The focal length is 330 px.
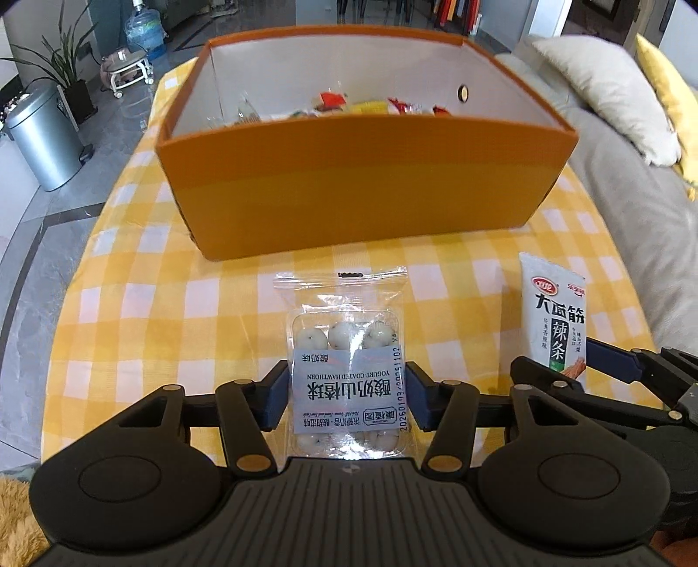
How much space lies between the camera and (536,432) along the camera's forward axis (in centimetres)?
6.5

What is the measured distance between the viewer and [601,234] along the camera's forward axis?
292 millimetres

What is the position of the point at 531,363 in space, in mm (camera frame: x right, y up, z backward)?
(98, -39, -156)

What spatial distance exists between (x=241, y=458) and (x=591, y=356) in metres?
0.209

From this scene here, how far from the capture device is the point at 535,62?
60.5 cm

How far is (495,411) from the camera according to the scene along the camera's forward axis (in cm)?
9.2

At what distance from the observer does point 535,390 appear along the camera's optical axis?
89mm

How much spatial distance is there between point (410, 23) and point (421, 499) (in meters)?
2.984

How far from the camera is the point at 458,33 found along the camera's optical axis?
1.929 meters

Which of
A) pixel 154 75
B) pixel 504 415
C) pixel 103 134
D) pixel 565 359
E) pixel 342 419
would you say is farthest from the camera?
pixel 154 75

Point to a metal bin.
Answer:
(42, 138)

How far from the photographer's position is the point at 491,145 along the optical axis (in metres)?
0.185

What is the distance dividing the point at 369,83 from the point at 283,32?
12.1 cm

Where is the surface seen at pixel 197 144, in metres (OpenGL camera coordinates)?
(-0.082, 0.078, -0.147)

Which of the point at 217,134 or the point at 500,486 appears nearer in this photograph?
the point at 500,486

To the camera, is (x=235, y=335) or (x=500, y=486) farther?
(x=235, y=335)

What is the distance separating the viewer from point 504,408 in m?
0.091

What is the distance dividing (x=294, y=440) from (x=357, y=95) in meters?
0.364
